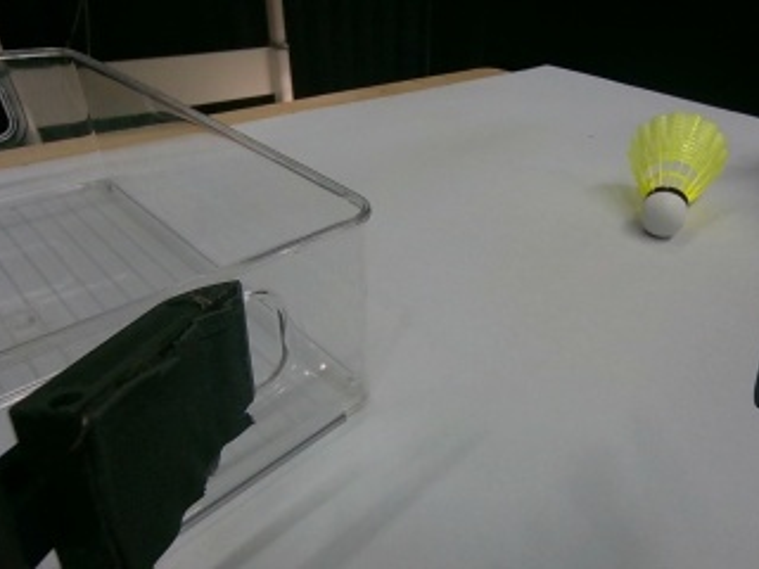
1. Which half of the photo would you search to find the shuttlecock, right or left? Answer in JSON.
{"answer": "right"}
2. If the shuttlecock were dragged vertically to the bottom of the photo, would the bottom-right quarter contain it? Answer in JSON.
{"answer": "yes"}
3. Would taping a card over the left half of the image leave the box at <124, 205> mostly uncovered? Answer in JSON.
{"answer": "no"}
